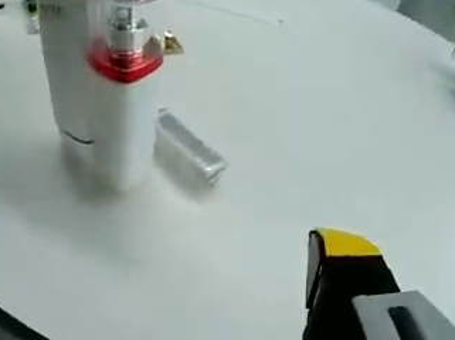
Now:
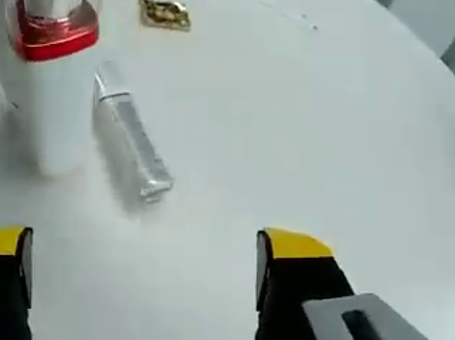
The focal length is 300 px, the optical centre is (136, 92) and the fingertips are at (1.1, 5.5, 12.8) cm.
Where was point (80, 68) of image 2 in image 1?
[152, 84]
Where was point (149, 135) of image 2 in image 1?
[193, 133]
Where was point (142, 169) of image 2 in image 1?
[197, 160]
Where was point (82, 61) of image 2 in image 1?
[153, 78]
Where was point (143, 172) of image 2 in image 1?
[199, 162]
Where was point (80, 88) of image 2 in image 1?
[151, 100]
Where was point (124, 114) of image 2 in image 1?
[167, 123]
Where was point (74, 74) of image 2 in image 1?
[149, 89]
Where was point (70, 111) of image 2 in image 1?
[145, 120]
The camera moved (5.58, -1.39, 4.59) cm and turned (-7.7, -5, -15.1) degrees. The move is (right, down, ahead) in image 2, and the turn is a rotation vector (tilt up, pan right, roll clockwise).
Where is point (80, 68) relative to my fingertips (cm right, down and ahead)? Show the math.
Match in image 1: (152, 84)
Lens distortion: small
Corrected for the turn = (152, 84) rotated by (7.7, 5, 15.1) degrees = (185, 52)
Shift in x = 185 - 80 = 105 px
Pixels from centre = 185 - 136 = 49 px
Depth = (focal length × move right - pixels from centre × move ahead) / shift = (300 × 5.58 - 49 × 4.59) / 105 = (1674 - 224.91) / 105 = 1449.09 / 105 = 13.8 cm
Right of the camera = (x - centre x) × depth / focal length = (80 - 136) × 13.8 / 300 = -2.6 cm
Down from the camera = (y - centre y) × depth / focal length = (68 - 92) × 13.8 / 300 = -1.1 cm
From the fingertips = (right, down, depth) - fingertips = (-2.6, -1.1, 13.8) - (1.1, 5.5, 12.8) = (-3.7, -6.6, 1.0) cm
Between the fingers? no
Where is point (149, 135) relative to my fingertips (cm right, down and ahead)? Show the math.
Match in image 1: (193, 133)
Lens distortion: small
Corrected for the turn = (193, 133) rotated by (7.7, 5, 15.1) degrees = (212, 110)
Shift in x = 212 - 149 = 63 px
Pixels from centre = 212 - 136 = 76 px
Depth = (focal length × move right - pixels from centre × move ahead) / shift = (300 × 5.58 - 76 × 4.59) / 63 = (1674 - 348.84) / 63 = 1325.16 / 63 = 21.0 cm
Right of the camera = (x - centre x) × depth / focal length = (149 - 136) × 21.0 / 300 = 0.9 cm
Down from the camera = (y - centre y) × depth / focal length = (135 - 92) × 21.0 / 300 = 3.0 cm
From the fingertips = (right, down, depth) - fingertips = (0.9, 3.0, 21.0) - (1.1, 5.5, 12.8) = (-0.2, -2.5, 8.2) cm
Between the fingers? no
